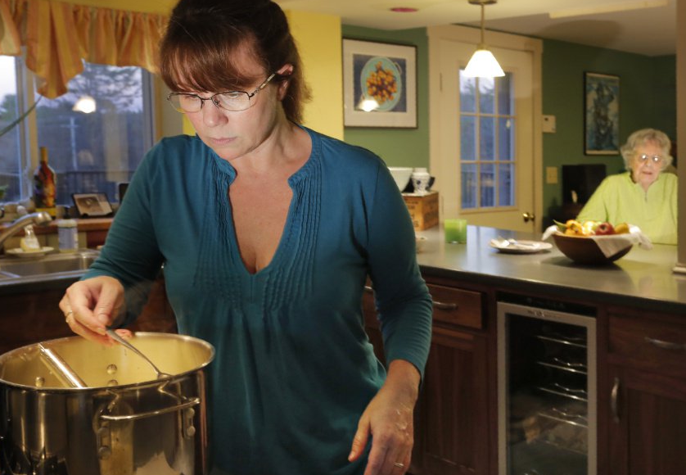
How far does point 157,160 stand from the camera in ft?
4.18

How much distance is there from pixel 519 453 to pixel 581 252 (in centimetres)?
79

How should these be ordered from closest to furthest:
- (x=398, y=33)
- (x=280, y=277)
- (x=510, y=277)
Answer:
(x=280, y=277), (x=510, y=277), (x=398, y=33)

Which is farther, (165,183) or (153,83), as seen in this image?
(153,83)

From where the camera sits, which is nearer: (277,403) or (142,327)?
(277,403)

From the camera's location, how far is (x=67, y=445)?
2.50 ft

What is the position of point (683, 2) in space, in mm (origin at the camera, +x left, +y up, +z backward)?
(-1242, 857, -2874)

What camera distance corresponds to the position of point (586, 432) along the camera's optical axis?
279 cm

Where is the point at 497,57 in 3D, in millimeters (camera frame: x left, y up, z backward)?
(-1182, 1376, -6067)

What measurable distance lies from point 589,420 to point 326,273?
1.76 m

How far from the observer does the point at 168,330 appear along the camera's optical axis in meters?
3.45

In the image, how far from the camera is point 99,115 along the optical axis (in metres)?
4.20

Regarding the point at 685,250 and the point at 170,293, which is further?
the point at 685,250

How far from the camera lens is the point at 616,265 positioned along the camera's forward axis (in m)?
3.07

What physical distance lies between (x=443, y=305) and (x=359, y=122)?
7.00 ft

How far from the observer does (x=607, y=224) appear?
3183 mm

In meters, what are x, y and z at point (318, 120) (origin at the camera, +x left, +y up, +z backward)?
(0.14, 0.68, -4.64)

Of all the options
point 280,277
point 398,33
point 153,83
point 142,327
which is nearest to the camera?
point 280,277

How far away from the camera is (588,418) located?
2.65m

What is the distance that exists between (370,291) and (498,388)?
72 cm

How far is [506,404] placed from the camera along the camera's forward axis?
9.57 feet

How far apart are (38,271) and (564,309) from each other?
2.24m

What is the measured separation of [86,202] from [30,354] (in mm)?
3196
